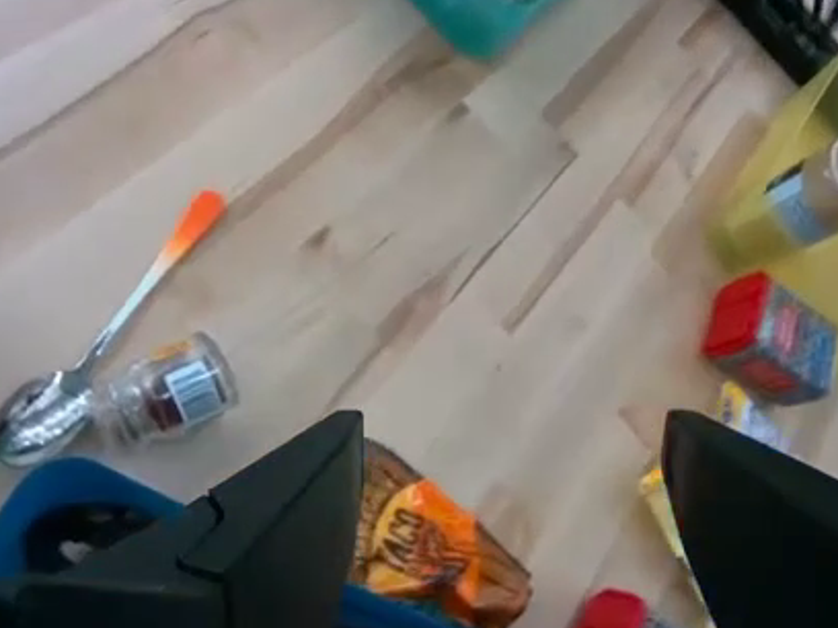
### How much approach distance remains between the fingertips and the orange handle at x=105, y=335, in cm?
20.8

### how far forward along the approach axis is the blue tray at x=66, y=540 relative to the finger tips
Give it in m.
0.119

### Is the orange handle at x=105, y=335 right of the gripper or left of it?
left

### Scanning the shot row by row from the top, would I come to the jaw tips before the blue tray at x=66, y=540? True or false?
true

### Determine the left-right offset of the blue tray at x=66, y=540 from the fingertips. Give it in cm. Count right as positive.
-16.6

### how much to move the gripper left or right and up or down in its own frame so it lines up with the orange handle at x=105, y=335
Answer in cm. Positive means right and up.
(-18.6, -6.3)

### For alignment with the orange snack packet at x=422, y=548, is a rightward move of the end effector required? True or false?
false

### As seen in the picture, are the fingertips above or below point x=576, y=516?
above

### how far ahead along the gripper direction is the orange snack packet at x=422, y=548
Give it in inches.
7.4

